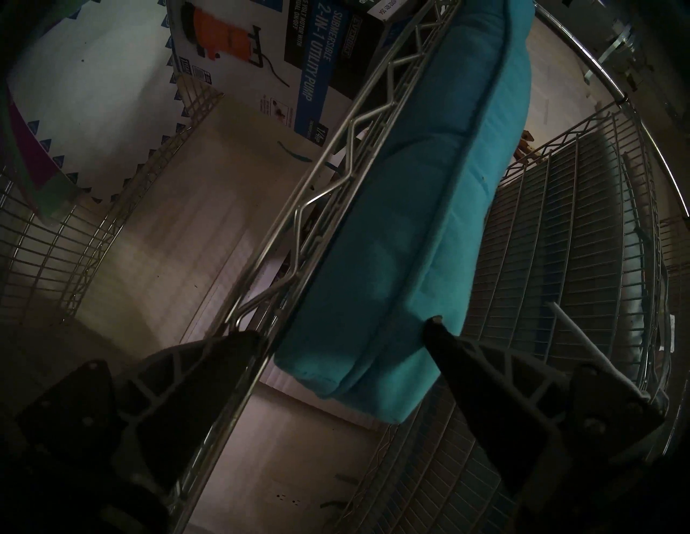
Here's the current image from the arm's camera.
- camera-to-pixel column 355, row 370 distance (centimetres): 10.8
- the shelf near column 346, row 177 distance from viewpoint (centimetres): 13.8
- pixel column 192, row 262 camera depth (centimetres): 58.1
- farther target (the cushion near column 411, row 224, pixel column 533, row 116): pixel column 533, row 116
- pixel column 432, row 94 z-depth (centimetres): 14.9
